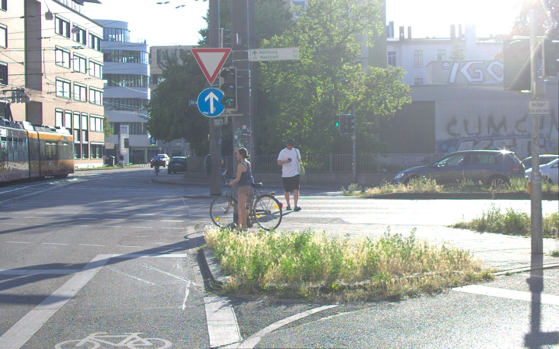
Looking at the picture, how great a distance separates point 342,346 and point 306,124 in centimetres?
4380

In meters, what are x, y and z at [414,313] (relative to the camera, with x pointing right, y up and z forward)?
(1.25, -1.29, 9.10)

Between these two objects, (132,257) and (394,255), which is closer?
(394,255)

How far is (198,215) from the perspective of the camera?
23.2 metres

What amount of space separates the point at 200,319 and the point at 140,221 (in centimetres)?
1280

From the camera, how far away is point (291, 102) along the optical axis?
1879 inches

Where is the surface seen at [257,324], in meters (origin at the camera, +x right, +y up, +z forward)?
(-0.17, -1.31, 8.54)

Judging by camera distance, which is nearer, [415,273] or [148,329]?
[148,329]

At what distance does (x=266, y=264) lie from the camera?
10.7 meters

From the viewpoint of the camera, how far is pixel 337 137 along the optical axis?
162 feet

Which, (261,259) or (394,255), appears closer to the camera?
(261,259)

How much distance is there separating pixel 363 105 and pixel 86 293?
37.7 metres

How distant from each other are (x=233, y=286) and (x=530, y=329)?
3317 mm

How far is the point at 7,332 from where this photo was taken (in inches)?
317

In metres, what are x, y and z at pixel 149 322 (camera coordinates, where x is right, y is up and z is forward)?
(-1.10, -1.29, 8.58)

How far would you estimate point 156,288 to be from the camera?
10765 millimetres

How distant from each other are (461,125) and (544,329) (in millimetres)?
47121

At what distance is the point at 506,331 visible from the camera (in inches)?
325

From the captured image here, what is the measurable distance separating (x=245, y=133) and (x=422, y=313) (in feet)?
146

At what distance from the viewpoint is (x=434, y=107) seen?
59370mm

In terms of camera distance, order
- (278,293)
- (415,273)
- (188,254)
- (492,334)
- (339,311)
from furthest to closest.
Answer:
(188,254) → (415,273) → (278,293) → (339,311) → (492,334)

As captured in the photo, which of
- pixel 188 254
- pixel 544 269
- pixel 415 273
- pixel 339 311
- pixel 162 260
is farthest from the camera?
pixel 188 254

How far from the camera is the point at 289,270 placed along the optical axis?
1089 centimetres
